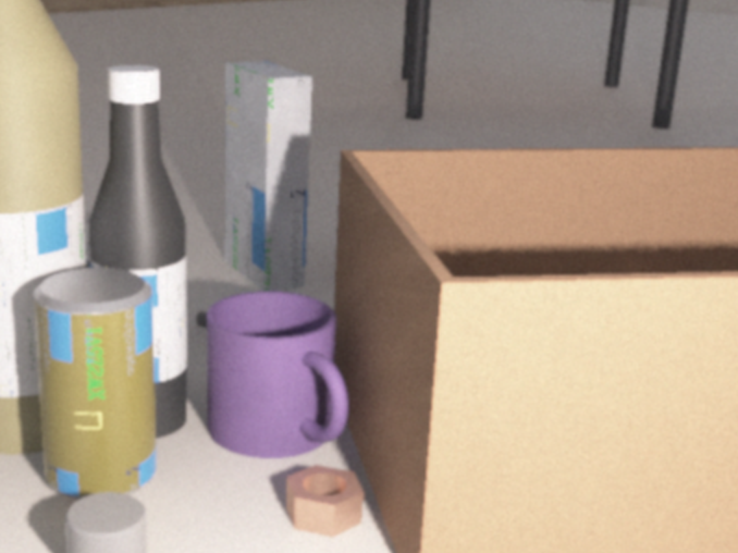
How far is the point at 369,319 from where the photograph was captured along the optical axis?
631 millimetres

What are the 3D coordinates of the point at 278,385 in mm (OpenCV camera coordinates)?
(-55, 66, 641)

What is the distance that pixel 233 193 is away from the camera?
96.3 centimetres

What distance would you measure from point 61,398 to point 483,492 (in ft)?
0.768

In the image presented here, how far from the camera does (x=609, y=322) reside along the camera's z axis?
1.628ft

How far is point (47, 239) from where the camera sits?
60.7 centimetres

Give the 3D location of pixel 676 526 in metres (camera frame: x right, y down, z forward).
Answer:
(0.151, 0.124, 0.543)

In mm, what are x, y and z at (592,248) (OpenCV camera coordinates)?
(156, -20, 767)

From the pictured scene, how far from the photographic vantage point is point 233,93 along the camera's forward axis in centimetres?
93.4

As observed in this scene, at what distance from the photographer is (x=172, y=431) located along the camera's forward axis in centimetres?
67.9

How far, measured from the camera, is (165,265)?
2.092 feet

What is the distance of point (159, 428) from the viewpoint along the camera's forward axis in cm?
67.0

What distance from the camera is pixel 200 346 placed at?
31.98 inches
